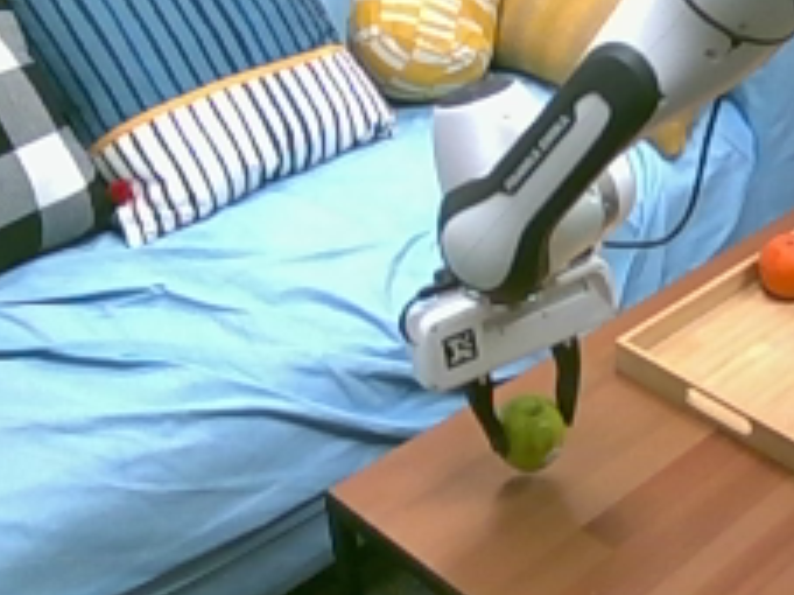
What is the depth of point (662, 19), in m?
0.937
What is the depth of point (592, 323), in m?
1.289
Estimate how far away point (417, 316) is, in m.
1.205
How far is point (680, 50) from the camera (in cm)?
94.0
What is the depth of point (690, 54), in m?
0.940
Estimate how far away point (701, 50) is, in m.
0.938
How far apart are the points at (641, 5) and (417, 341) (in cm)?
39.9
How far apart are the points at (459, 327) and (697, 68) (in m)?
0.372
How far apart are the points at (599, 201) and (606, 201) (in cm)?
0.8
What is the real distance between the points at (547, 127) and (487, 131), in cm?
15.8
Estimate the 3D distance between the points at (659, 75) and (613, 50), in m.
0.035
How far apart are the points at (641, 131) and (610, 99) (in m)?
0.034
